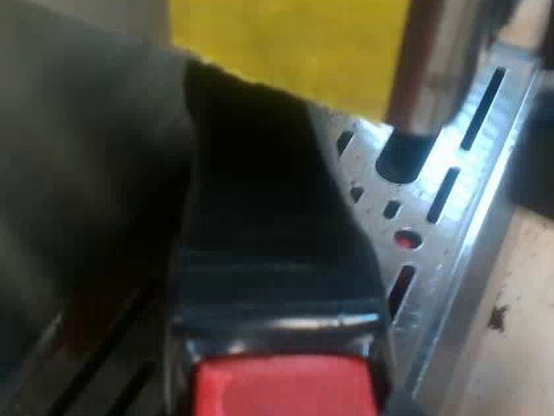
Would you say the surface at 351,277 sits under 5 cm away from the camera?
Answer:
no
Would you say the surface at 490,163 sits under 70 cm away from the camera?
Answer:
yes
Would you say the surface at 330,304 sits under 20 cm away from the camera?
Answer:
yes
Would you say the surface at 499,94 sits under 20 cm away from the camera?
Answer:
no
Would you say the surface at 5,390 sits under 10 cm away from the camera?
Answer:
no
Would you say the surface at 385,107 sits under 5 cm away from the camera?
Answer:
no
